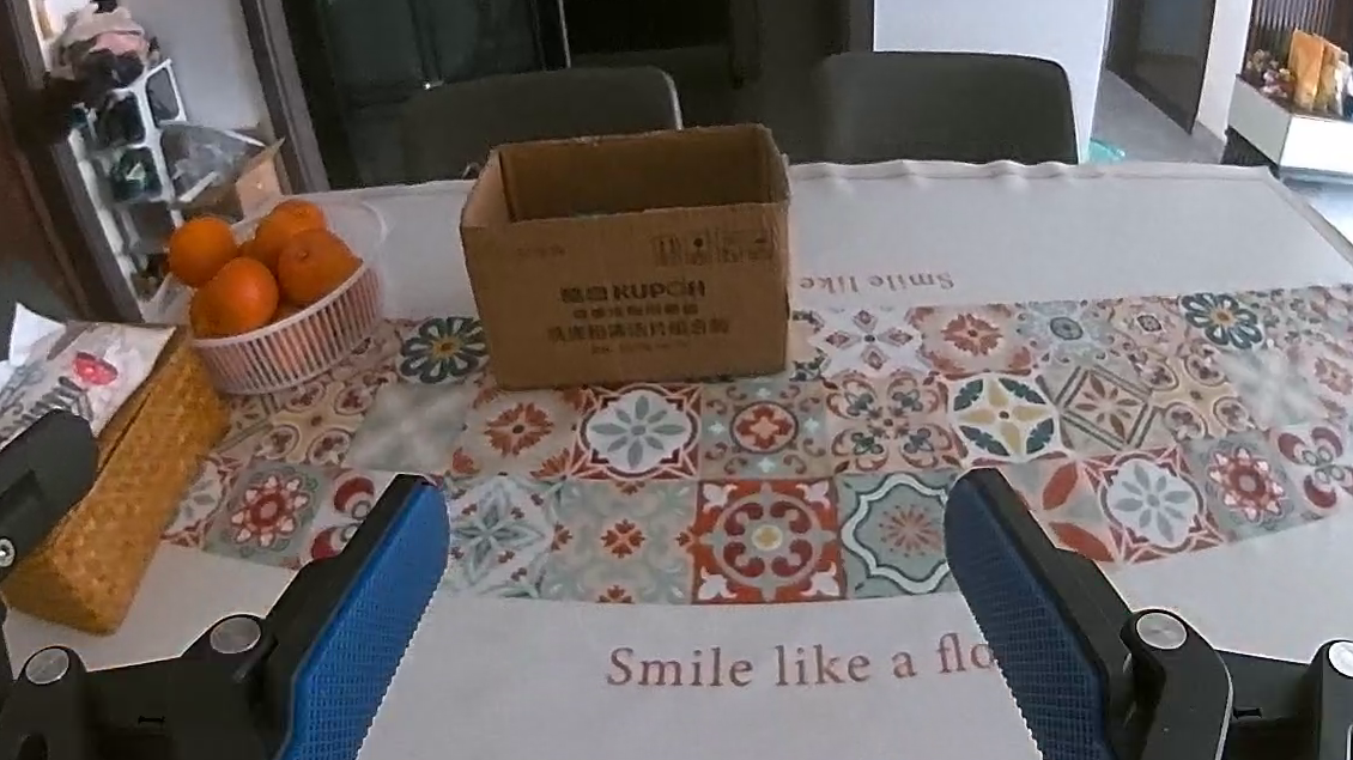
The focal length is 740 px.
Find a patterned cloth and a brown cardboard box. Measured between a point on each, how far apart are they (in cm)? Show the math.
Patterned cloth: pixel (1191, 420), depth ≈ 48.8 cm
Brown cardboard box: pixel (619, 259), depth ≈ 51.2 cm
Difference across the image ≈ 46.9 cm
Depth difference = 51.2 − 48.8 = 2.4 cm
Total distance = √(difference across the image² + depth difference²) = √(46.9² + 2.4²) = 47.0 cm
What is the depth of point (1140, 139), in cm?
267.7
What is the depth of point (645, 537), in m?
0.46
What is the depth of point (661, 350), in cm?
55.9
